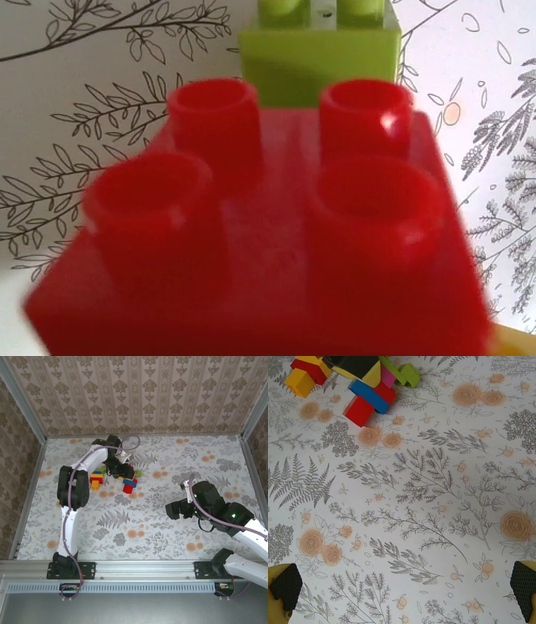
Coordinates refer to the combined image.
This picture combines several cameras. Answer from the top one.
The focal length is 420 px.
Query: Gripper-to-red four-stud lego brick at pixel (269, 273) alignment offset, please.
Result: Left: 0.2 inches, then up: 1.6 inches.
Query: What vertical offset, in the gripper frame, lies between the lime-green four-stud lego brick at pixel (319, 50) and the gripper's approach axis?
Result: Up: 2.2 inches.
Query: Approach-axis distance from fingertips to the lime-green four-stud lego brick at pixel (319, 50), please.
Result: 0.8 inches.
